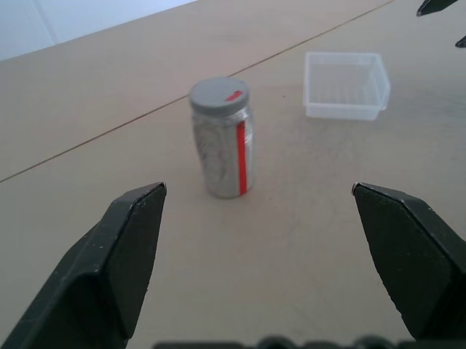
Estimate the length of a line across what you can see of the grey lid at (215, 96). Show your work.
True size ~ 4.8 cm
Endpoints: (189, 96), (248, 96)
Apparent size = 248 - 189 = 59 px
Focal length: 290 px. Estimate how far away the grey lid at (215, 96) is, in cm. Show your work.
Distance from the camera = focal length * true size / apparent size = 290 * 4.8 / 59 = 23.6 cm
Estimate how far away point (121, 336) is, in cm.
6.9
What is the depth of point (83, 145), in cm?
36.3
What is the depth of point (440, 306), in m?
0.06
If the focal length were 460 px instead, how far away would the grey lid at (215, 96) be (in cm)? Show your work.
Distance from the camera = focal length * true size / apparent size = 460 * 4.8 / 59 = 37.4 cm
